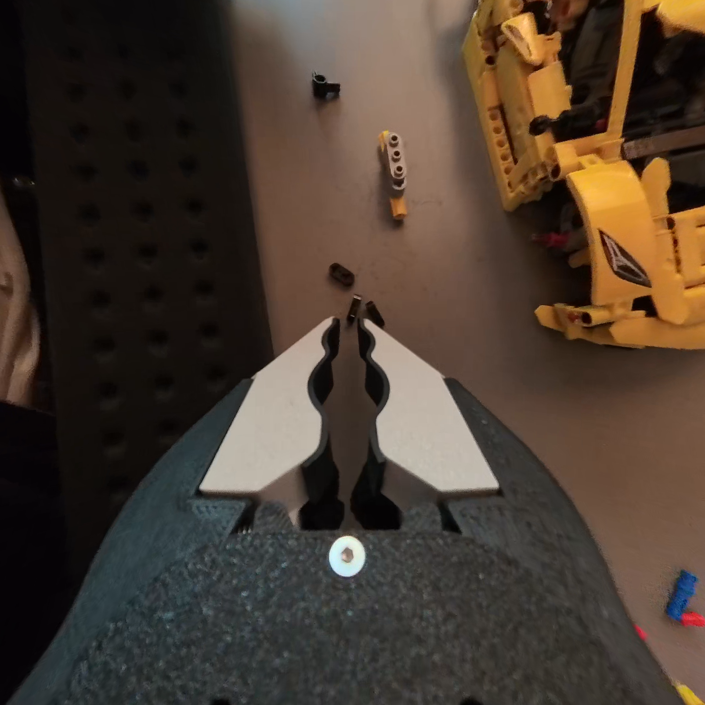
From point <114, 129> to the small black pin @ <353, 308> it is 14.8 cm.
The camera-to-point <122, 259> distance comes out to 14.2 cm.
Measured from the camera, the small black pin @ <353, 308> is 16.1 cm away.
